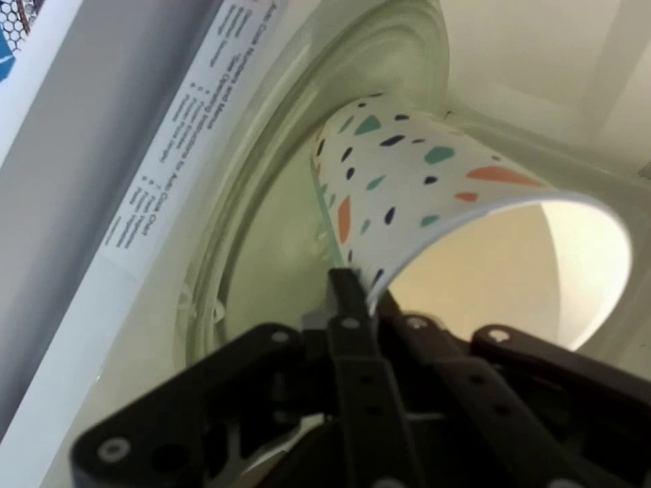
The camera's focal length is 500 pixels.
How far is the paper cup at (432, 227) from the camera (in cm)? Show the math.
True span ~ 12.8 cm
Edge pixels: (311, 165), (605, 317)
Apparent span = sqrt((605 - 311)**2 + (317 - 165)**2) = 331 px
Depth = focal length * true span / apparent span = 500 * 12.8 / 331 = 19.3 cm
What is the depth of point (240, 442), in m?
0.11
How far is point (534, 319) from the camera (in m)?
0.19
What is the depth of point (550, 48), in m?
0.30
